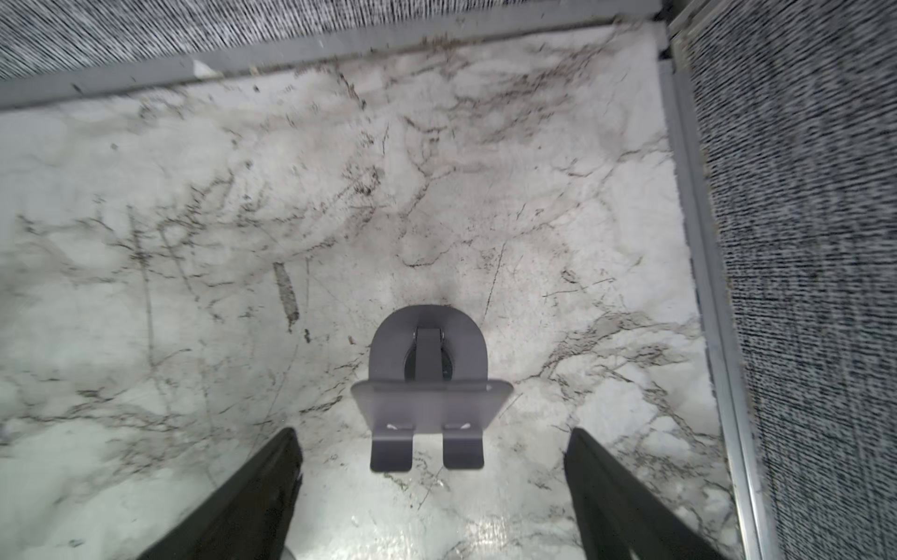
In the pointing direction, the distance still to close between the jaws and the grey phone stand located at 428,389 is 0.02 m.
